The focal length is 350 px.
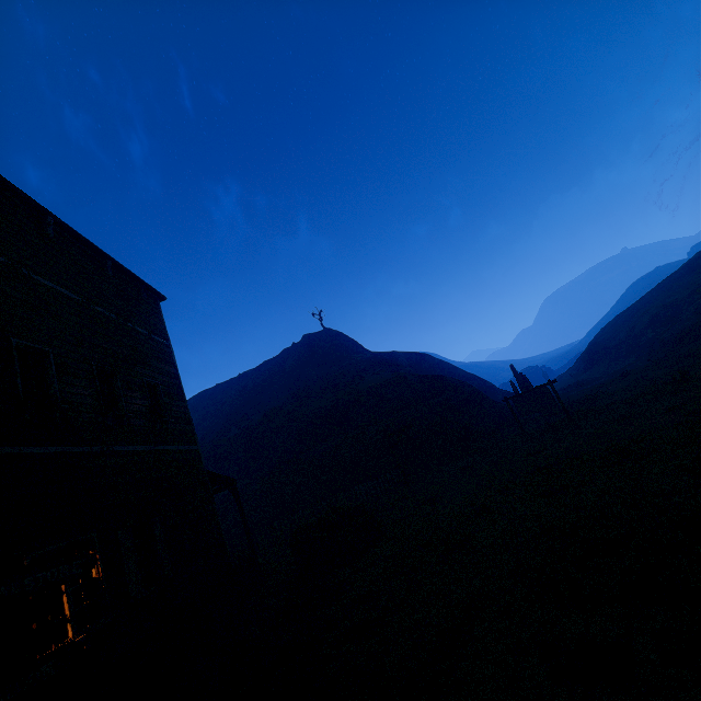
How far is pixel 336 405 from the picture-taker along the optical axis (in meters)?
28.4

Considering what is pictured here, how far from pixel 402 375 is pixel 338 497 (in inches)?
563

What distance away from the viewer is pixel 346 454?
2142 centimetres

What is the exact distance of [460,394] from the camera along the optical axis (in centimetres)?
2612

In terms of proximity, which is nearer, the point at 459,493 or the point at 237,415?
the point at 459,493

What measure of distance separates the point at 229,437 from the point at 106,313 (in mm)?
26446

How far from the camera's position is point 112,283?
10.9 metres

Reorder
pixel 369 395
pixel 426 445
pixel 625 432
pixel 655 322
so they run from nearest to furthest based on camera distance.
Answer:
pixel 625 432
pixel 426 445
pixel 369 395
pixel 655 322

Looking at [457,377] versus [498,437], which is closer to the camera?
[498,437]

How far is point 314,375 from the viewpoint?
140 feet

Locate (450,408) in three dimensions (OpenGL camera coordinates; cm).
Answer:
(692, -397, -2419)

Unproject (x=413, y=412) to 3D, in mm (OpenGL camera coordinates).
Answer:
(4254, -4180, -23672)

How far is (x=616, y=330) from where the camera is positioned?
155 feet

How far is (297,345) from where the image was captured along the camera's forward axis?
53.7 meters

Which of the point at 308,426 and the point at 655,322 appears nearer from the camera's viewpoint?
the point at 308,426

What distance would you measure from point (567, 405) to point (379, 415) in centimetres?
1277

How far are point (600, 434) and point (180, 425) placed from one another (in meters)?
14.7

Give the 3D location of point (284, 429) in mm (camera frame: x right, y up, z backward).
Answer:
(-5477, -6563, -28969)

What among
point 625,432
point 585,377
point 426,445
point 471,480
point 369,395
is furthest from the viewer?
point 585,377

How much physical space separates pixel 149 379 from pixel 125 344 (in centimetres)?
124

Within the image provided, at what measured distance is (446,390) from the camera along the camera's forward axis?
1073 inches

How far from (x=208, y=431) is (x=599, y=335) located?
55.5m

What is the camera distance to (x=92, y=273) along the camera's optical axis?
397 inches
